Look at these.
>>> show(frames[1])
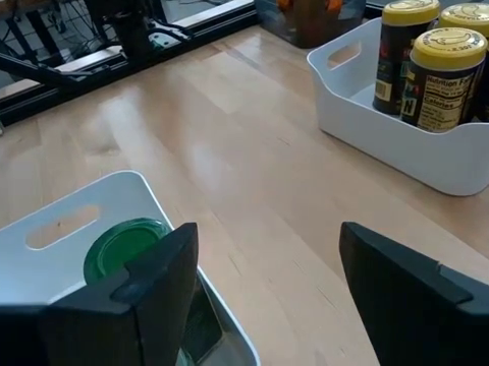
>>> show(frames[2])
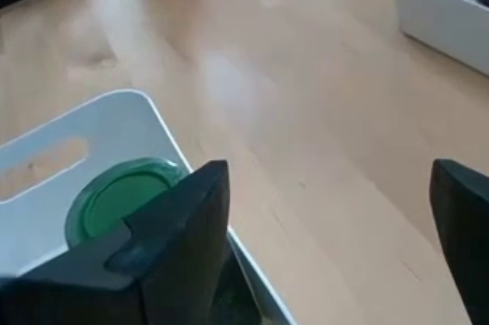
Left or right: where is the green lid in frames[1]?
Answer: left
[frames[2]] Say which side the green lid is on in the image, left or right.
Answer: left
